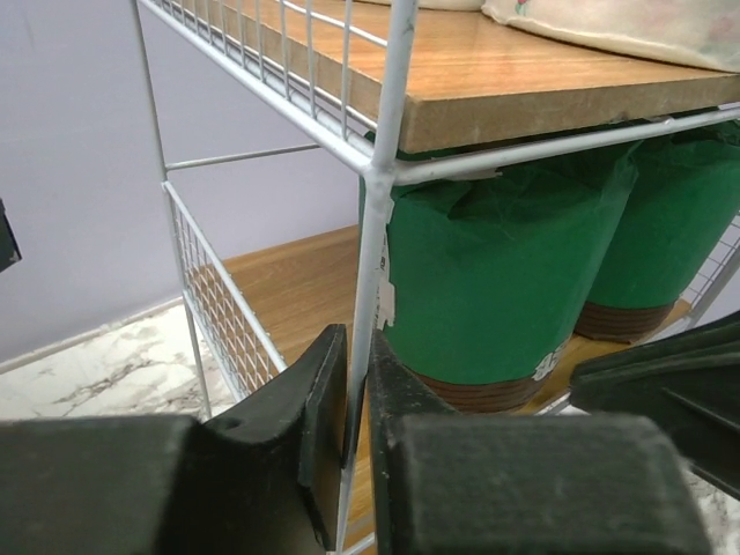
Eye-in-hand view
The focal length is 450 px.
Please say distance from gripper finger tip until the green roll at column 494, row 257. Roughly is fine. about 0.06 meters
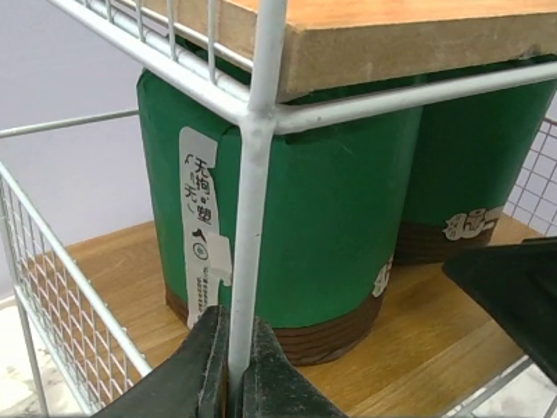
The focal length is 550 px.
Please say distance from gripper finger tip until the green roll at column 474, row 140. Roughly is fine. about 0.19 meters
